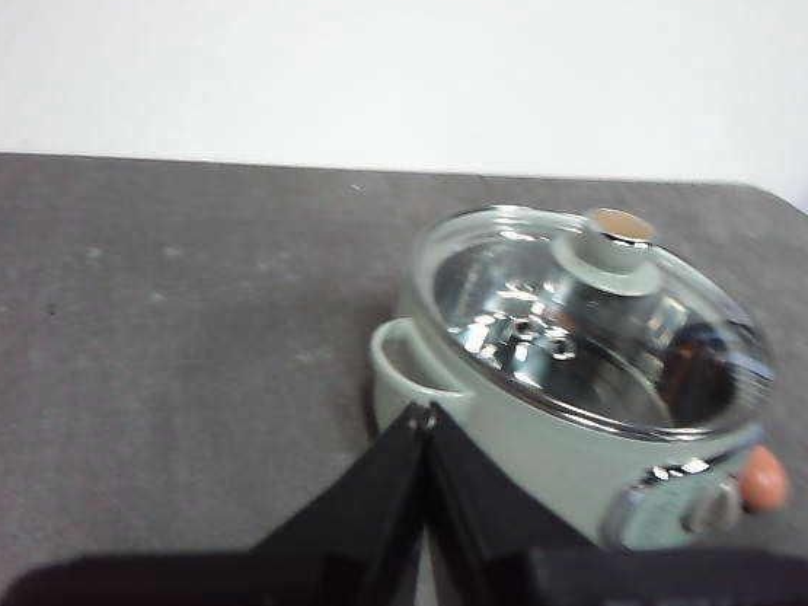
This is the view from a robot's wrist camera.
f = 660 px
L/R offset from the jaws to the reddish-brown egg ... right 0.25 m
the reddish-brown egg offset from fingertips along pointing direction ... 0.29 m
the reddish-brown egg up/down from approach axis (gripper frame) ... down 0.23 m
